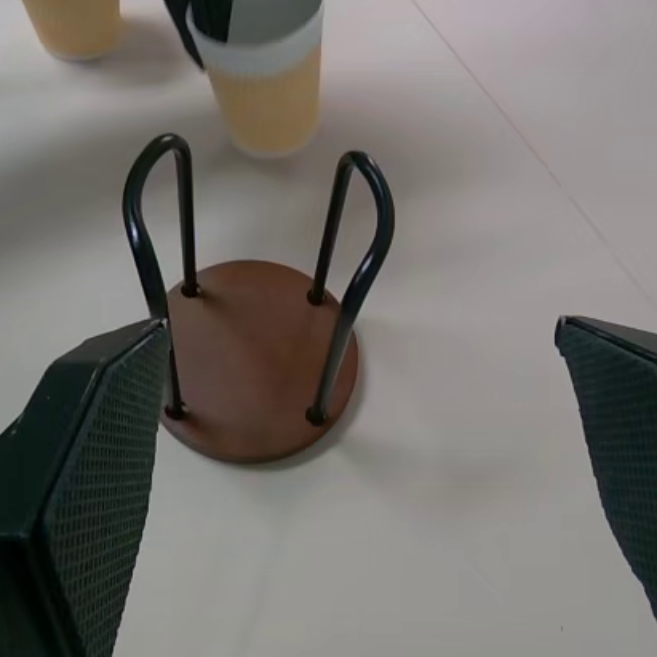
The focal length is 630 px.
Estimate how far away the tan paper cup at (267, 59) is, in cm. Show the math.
Physical size ≈ 6.0 cm
Opposite edges: (203, 59), (320, 59)
Size in the image = 320 - 203 = 117 px
Distance = focal length × physical size / size in the image = 630 × 6.0 / 117 = 32.3 cm
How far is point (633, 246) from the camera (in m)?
0.368
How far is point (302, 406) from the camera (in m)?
0.290
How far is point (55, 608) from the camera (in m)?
0.061
